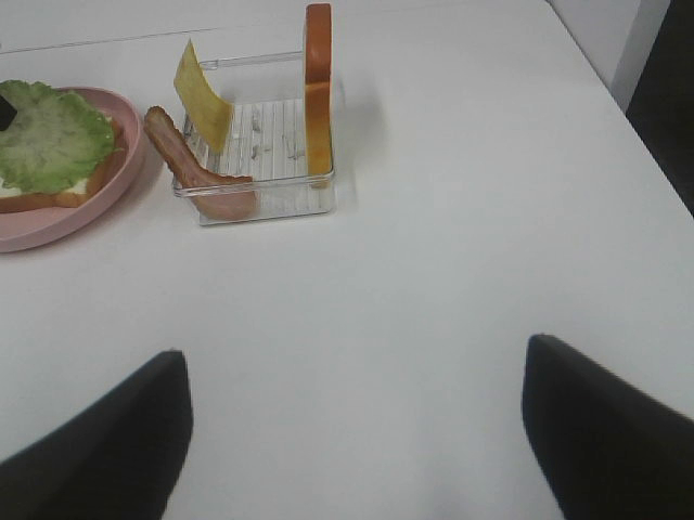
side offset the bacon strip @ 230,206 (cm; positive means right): -10
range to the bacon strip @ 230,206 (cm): 45
